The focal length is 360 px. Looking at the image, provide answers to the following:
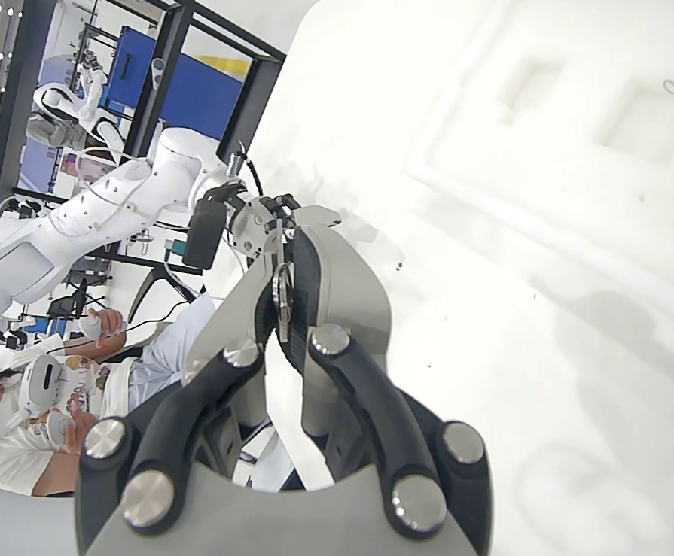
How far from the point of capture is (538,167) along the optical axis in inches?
10.95

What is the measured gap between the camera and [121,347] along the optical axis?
1074 mm

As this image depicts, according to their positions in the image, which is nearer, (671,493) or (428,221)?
(671,493)

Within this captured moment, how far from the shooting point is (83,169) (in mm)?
1008

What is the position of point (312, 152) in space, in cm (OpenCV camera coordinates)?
(-4.0, -19.4, 54.4)

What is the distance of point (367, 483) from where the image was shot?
66 millimetres

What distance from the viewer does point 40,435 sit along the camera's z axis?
0.752 m

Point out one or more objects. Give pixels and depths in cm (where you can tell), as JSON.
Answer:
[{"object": "small ring", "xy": [668, 86]}, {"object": "white foam tray", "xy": [581, 95], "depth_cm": 26.2}, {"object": "key", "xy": [280, 290], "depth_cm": 11.0}]

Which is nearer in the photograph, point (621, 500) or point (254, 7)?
point (621, 500)

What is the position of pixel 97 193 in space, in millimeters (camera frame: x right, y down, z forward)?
(-320, -112, 440)

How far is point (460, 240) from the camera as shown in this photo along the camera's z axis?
1.167 ft

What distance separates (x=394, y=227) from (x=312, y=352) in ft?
1.122

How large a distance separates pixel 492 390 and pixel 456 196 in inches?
6.49

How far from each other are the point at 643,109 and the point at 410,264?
0.728 feet

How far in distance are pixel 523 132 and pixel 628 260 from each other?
12.4 centimetres

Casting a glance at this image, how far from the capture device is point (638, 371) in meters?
0.250

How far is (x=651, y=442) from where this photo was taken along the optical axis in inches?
9.45

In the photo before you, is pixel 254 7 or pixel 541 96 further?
pixel 254 7
